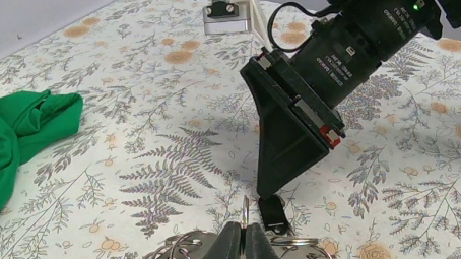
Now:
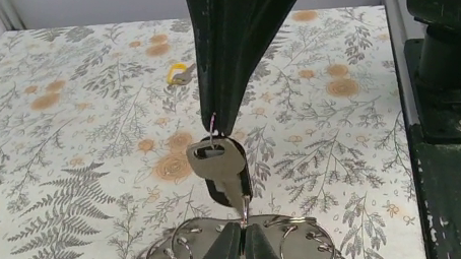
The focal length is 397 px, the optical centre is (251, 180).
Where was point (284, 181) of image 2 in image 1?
[390, 210]
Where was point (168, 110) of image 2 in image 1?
hidden
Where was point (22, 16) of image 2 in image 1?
out of view
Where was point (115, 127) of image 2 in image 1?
[236, 102]
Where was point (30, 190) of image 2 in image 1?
[148, 137]
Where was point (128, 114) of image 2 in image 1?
hidden
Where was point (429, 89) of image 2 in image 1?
out of view
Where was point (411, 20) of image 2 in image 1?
out of view
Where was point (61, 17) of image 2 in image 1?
out of view
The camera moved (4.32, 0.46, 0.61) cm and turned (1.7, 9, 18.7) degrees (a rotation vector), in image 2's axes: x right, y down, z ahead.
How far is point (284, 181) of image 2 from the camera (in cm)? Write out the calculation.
In image 1: (390, 210)
Lens distortion: small
Without the rotation = (390, 210) rotated by (-1.7, -9, -18.7) degrees = (328, 186)
Shift in x = 328 - 284 = 44 px
Pixels from centre = 328 - 251 = 77 px
Depth = (focal length * move right - pixels from centre * move ahead) / shift = (397 * 4.32 - 77 * 0.61) / 44 = (1715.04 - 46.97) / 44 = 1668.07 / 44 = 37.9 cm
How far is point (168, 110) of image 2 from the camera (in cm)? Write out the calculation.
In image 1: hidden, so can't triangulate
Depth by eye ~ 48.7 cm
